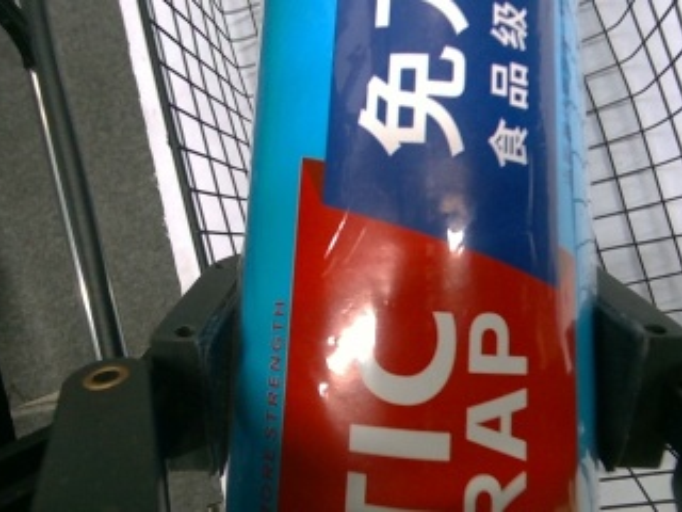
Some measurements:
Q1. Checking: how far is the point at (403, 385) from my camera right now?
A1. Depth: 6.0cm.

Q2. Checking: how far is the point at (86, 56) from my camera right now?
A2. Depth: 99.9cm.

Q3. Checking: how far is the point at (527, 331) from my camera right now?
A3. Depth: 6.2cm.

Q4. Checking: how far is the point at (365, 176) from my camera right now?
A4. Depth: 6.4cm.

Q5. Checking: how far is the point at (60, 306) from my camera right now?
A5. Depth: 101.3cm.

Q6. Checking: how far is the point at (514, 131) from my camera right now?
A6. Depth: 6.4cm.

